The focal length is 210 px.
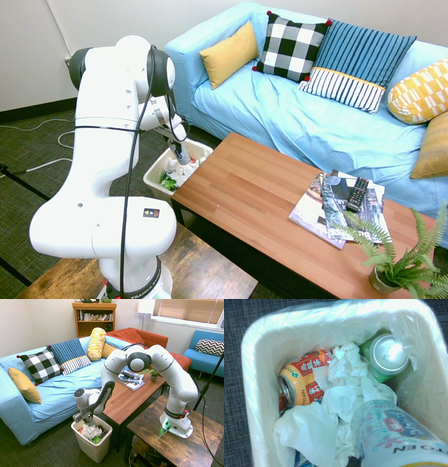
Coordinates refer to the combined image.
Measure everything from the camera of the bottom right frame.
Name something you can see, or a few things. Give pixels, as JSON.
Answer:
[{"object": "white trash bin", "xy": [248, 369]}, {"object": "green can", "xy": [387, 356]}, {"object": "orange-red can", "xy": [303, 386]}]

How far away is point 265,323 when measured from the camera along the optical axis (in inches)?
10.13

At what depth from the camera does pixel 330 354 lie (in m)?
0.367
